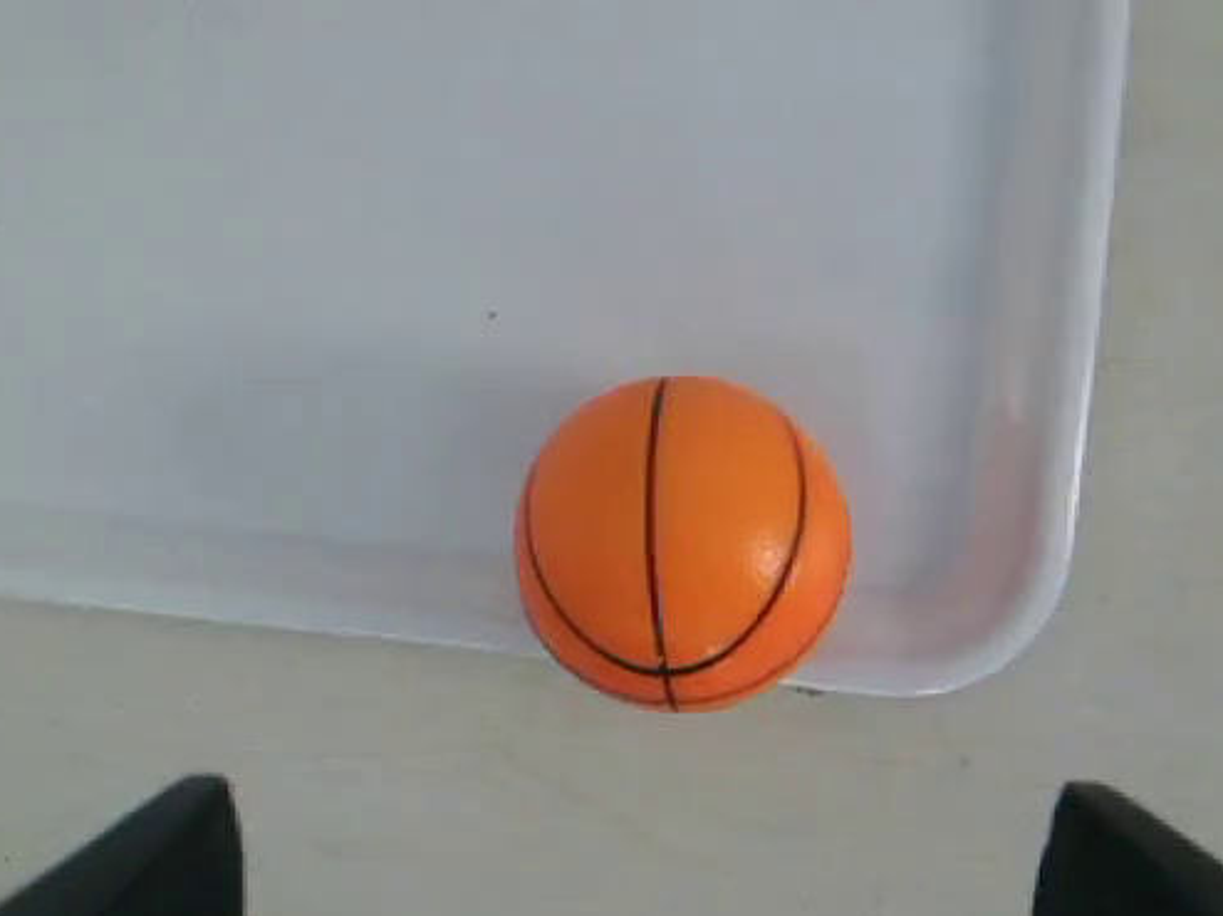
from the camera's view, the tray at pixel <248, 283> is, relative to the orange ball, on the left.
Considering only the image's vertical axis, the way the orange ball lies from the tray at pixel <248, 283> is down.
